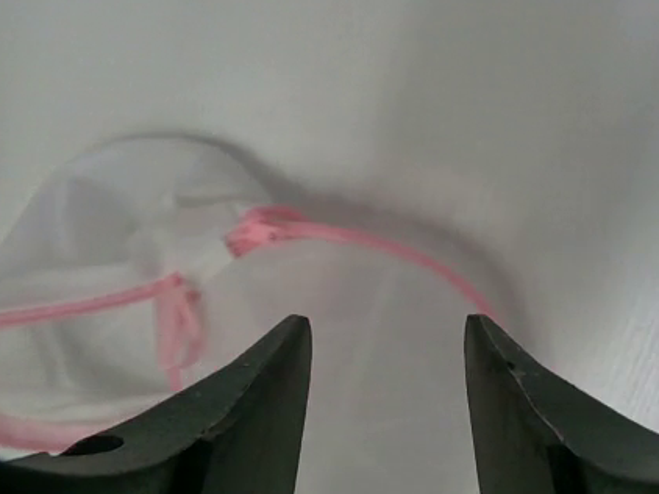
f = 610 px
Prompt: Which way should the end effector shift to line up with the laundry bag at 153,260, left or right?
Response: For the laundry bag at 153,260, it's left.

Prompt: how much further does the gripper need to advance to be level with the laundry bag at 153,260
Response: The laundry bag at 153,260: 11 centimeters.

